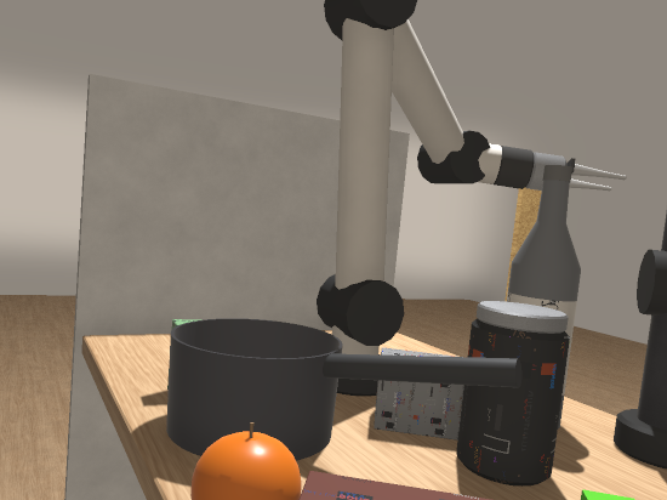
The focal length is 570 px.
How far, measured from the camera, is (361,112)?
27.37 inches

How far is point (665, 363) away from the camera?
1.933ft

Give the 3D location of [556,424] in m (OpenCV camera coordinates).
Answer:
(0.197, 0.154, 0.506)

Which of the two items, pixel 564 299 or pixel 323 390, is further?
pixel 564 299

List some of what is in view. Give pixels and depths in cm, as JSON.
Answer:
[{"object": "jar", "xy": [514, 418], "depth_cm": 49.1}, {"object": "pot", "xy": [286, 385], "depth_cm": 48.9}]

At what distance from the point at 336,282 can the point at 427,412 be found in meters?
0.21

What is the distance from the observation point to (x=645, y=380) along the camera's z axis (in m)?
0.61

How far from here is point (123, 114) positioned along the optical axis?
873 millimetres

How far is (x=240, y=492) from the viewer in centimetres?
34.4

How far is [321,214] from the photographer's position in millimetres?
1068

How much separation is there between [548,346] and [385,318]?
0.26m

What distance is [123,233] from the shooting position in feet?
2.92

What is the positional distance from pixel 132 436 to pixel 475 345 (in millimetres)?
330

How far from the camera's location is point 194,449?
19.50 inches

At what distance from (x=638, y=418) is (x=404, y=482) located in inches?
11.73

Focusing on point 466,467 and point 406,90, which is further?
point 406,90

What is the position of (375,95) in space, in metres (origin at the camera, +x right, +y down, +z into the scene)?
(0.051, -0.188, 0.694)

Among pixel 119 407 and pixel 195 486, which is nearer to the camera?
pixel 195 486
